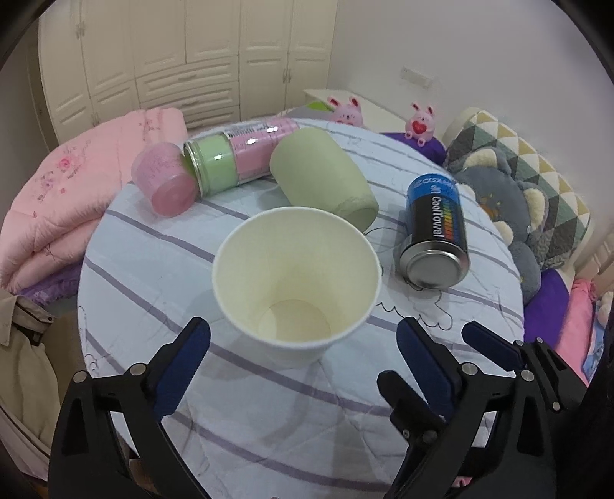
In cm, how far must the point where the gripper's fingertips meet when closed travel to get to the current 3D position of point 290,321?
4.0

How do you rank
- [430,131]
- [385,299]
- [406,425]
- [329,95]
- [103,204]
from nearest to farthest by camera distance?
[406,425]
[385,299]
[103,204]
[430,131]
[329,95]

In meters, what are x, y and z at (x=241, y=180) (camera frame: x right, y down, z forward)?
(-0.067, -0.080, 0.249)

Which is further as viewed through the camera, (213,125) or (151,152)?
(213,125)

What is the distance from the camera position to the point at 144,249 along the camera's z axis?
19.6 centimetres

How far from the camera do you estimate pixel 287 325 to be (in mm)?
165

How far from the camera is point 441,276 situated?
0.575ft

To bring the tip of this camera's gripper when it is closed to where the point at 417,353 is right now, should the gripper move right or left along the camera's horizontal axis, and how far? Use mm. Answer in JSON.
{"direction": "right", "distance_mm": 50}

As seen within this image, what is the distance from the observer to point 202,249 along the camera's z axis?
20.4cm

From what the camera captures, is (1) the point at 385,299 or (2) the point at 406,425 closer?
(2) the point at 406,425

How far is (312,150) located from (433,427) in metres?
0.220

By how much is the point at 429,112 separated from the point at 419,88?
1.829 ft

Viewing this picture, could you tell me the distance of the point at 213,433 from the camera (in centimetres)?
11.1

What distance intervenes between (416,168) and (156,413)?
412 mm

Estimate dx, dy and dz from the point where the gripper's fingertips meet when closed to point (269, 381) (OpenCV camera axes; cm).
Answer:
(-2.1, 5.1, 1.0)

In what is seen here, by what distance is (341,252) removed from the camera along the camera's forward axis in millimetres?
122

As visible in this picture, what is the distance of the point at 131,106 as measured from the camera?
1.151 metres

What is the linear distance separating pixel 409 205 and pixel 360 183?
66 millimetres

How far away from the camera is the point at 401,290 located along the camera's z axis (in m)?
0.195

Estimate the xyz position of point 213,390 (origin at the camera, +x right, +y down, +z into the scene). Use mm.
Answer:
(-59, 92, 131)

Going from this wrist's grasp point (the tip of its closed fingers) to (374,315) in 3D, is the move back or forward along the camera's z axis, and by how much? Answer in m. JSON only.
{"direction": "forward", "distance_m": 0.048}

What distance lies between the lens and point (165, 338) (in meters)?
0.149

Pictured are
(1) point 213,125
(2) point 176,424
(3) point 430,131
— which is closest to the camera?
(2) point 176,424

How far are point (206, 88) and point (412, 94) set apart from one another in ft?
4.709

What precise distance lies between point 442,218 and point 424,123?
0.767 meters

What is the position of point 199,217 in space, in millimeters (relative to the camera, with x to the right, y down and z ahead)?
(-106, -37, 228)

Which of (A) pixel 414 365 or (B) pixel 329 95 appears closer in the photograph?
(A) pixel 414 365
